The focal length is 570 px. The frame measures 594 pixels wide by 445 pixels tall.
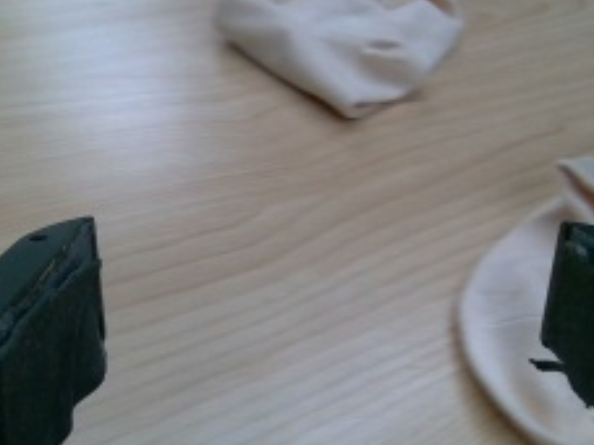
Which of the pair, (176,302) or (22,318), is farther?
(176,302)

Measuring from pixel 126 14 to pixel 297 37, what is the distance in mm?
89

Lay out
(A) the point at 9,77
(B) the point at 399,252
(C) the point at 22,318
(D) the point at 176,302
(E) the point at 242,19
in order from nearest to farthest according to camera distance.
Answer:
(C) the point at 22,318 → (D) the point at 176,302 → (B) the point at 399,252 → (A) the point at 9,77 → (E) the point at 242,19

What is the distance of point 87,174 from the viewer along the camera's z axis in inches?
7.83

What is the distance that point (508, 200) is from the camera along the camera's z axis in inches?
8.92

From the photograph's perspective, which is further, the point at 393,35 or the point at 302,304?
the point at 393,35

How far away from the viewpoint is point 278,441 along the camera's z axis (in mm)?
146

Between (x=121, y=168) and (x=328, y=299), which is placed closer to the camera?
(x=328, y=299)

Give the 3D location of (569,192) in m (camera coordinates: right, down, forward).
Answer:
(0.097, -0.011, 0.209)

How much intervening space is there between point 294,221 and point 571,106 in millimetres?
166

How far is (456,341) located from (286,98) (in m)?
0.128

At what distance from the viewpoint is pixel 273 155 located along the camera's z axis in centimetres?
22.2

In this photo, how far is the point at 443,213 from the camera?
21.6 cm

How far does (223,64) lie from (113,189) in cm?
9.2

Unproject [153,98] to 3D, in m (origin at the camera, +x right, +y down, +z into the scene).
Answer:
(-0.060, -0.051, 0.234)

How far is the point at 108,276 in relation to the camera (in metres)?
0.171

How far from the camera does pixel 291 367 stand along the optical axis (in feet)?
0.528

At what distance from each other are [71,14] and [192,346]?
0.187 metres

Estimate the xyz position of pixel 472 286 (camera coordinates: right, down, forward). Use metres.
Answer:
(0.058, 0.022, 0.193)

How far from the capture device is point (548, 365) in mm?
173

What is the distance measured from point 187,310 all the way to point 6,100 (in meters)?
0.120

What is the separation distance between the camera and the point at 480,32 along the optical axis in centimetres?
31.8

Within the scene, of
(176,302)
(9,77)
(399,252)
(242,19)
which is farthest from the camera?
(242,19)
